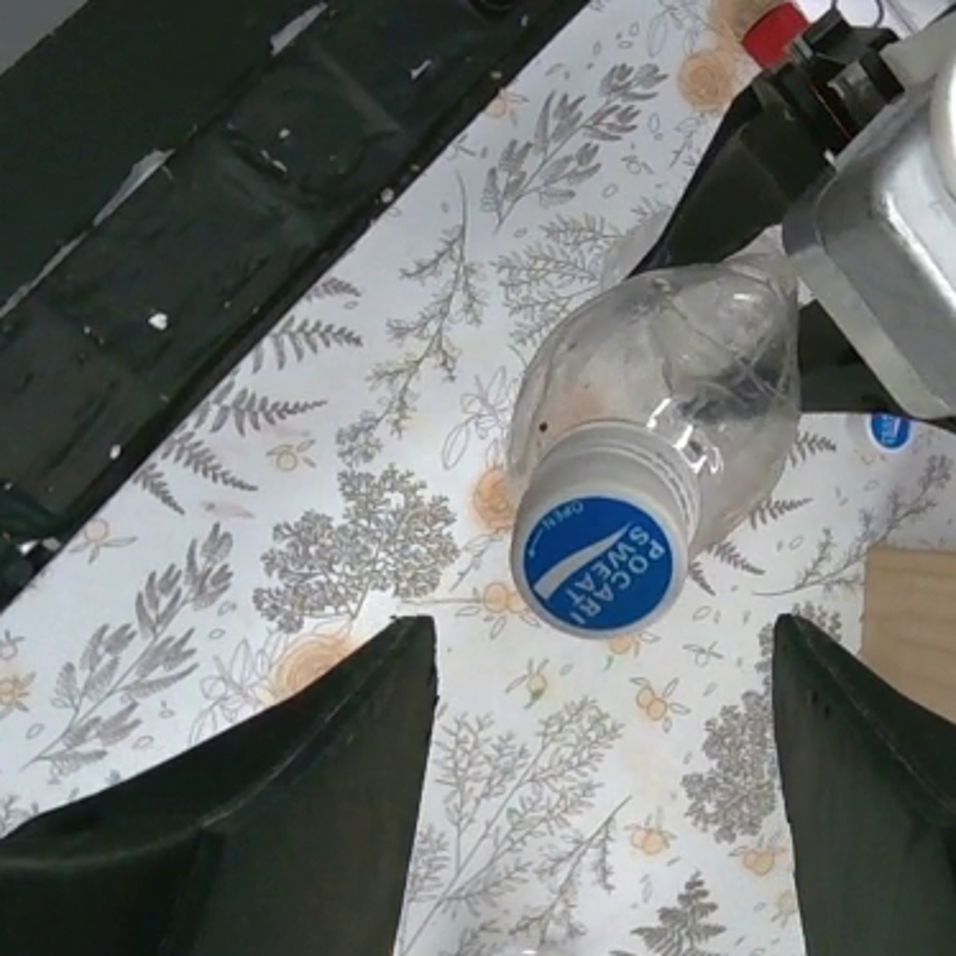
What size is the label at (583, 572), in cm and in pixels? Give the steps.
Real size ≈ 2.4 cm
Edges: (537, 597), (663, 530)
Size in pixels = √((663 − 537)² + (597 − 530)²) = 143 px
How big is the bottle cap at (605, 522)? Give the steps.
Real size ≈ 3.8 cm
Edges: (584, 634), (625, 426)
Size in pixels = √((625 − 584)² + (634 − 426)²) = 212 px
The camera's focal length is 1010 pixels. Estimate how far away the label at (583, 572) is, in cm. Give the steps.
Depth = focal length × real size / size in pixels = 1010 × 2.4 / 143 = 17.0 cm
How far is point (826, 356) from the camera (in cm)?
24.9
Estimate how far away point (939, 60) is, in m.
0.169
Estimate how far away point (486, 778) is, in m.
0.426
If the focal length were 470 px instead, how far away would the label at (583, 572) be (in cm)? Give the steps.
Depth = focal length × real size / size in pixels = 470 × 2.4 / 143 = 7.9 cm
